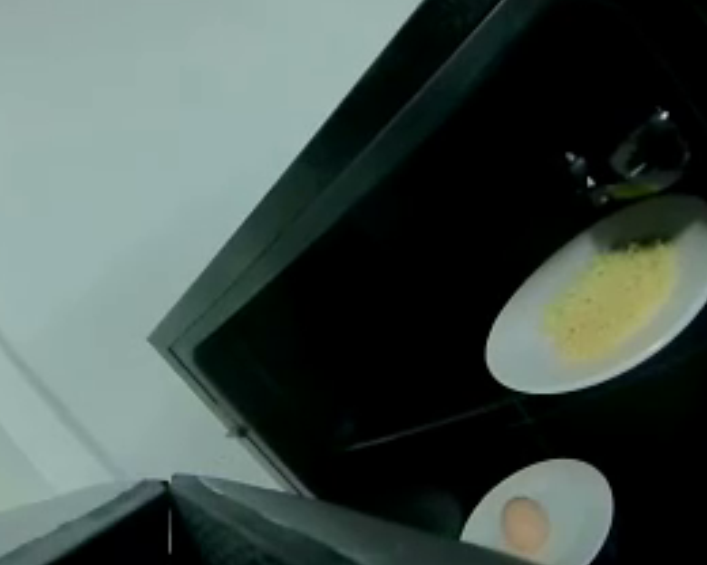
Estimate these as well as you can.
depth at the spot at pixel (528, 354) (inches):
9.9
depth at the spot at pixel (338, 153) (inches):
7.1
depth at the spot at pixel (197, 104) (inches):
31.3
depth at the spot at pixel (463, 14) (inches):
5.5
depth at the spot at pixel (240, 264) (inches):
9.2
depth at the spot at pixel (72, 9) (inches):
28.2
